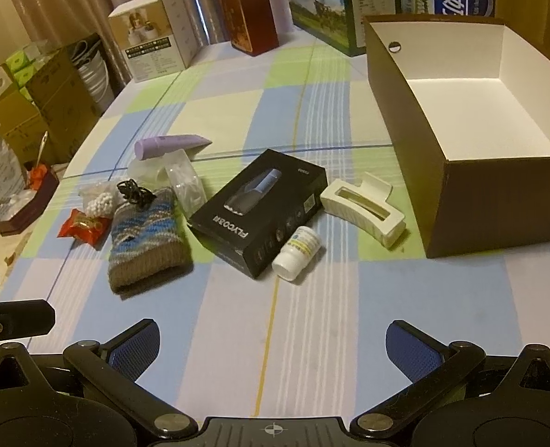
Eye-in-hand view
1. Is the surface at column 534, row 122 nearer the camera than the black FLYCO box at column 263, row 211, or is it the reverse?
the black FLYCO box at column 263, row 211
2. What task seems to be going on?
Possibly picking up or sorting tabletop items
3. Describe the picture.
A gripper faces a table with a pastel checked cloth, holding a black product box, a small white bottle, a cream hair clip, a knitted item, a purple tube and an open brown box with a white interior.
